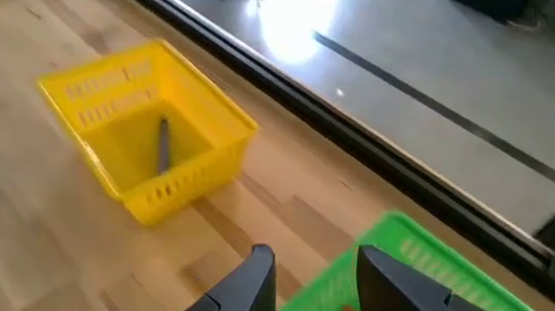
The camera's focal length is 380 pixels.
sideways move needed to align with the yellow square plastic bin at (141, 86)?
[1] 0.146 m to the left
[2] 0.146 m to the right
[1] 0.146 m to the left
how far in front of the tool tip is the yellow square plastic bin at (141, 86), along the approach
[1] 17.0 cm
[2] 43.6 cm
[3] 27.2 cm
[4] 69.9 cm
[3] 27.2 cm
